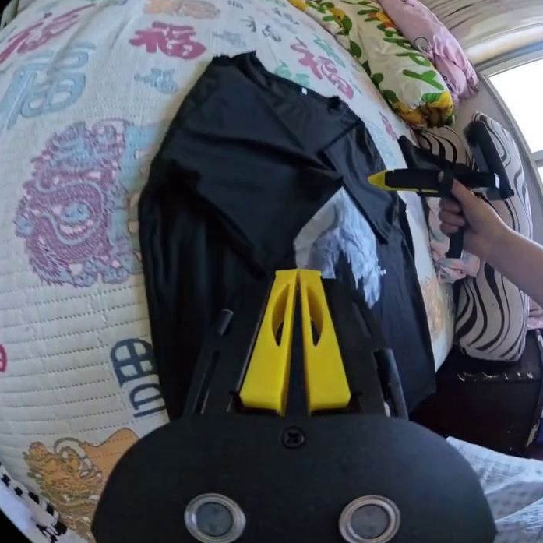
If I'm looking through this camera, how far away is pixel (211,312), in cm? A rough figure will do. 20 centimetres
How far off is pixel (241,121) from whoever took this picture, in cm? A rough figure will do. 25 centimetres
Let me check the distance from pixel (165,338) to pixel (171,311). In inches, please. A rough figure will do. 1 inch
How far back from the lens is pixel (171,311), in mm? 186 millimetres
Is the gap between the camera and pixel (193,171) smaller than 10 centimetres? No
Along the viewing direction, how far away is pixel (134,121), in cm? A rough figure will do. 19 centimetres
